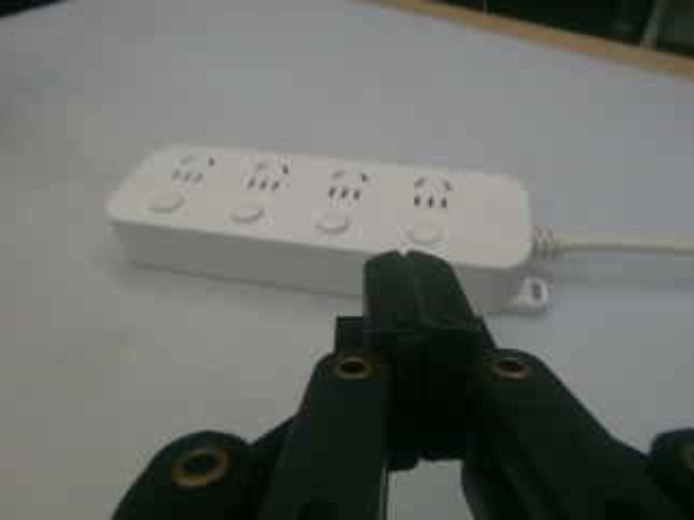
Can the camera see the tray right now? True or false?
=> false
The spot at pixel (x=68, y=432) — depth? Give it in cm. A rough figure will do. Number only.
=> 18
Let me know the depth of the spot at pixel (x=96, y=128). Give it in cm. A rough figure will do. Number only.
=> 34
